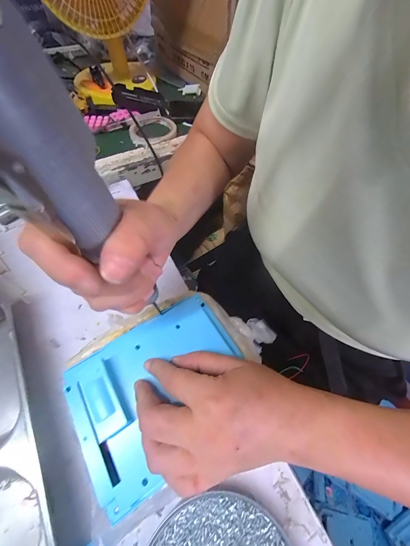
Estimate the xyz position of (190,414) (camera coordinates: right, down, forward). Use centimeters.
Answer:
(-1.1, 10.1, 16.0)

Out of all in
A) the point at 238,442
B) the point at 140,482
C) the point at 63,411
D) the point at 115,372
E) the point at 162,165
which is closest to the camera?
the point at 238,442

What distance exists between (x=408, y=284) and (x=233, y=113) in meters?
0.225

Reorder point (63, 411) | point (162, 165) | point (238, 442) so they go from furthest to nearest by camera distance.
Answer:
point (162, 165) > point (63, 411) > point (238, 442)

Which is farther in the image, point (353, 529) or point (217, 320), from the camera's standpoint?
point (353, 529)

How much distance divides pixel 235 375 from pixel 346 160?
17.8 cm

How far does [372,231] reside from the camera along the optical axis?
6.56 inches

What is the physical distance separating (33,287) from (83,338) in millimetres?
112

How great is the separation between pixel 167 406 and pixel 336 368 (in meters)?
0.256

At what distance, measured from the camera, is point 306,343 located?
0.384 meters

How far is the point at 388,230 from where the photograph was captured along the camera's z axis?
0.160m

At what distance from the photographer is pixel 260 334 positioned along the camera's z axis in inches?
10.30

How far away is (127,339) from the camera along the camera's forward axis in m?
0.229

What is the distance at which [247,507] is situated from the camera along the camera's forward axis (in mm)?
202

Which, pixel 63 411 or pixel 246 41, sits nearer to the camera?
pixel 246 41

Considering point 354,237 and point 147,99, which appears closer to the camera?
point 354,237

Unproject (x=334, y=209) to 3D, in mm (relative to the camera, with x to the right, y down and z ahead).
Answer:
(103, -50, 177)

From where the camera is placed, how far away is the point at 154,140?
456mm

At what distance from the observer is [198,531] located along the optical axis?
0.196 m

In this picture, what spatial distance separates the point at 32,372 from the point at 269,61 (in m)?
0.387

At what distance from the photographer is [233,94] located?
221 millimetres

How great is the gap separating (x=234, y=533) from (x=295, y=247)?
26.2cm

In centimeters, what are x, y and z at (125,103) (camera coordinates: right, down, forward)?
(-18.3, -38.9, 51.2)
